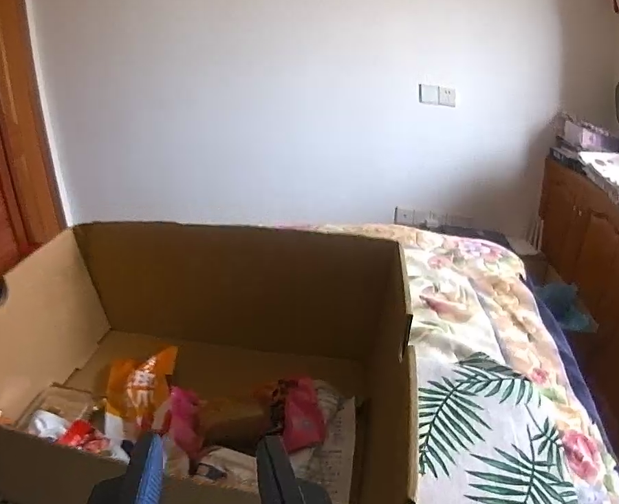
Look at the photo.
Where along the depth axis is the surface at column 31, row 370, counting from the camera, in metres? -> 0.287 metres.
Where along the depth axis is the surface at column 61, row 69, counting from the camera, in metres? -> 1.777 metres.
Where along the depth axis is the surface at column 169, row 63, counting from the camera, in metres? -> 1.780 metres.
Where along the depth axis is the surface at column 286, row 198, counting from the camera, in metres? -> 2.056 metres.
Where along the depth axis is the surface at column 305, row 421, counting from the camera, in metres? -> 0.281 metres.
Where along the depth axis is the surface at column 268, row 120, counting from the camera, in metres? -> 1.897 metres.
